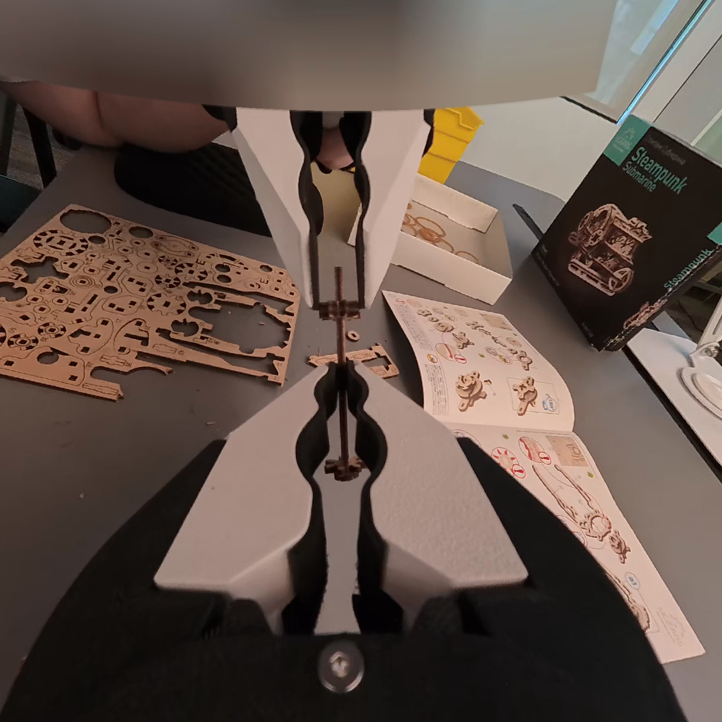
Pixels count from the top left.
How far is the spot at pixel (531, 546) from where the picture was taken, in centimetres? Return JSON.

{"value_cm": 6.8}

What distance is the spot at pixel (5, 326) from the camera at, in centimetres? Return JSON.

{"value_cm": 20.3}

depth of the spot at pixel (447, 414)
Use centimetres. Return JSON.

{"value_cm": 27.6}

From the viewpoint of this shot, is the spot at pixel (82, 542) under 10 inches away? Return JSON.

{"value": true}

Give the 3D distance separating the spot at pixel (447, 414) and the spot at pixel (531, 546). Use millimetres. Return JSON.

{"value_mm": 210}

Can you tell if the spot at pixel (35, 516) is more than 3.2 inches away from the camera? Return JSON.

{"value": true}

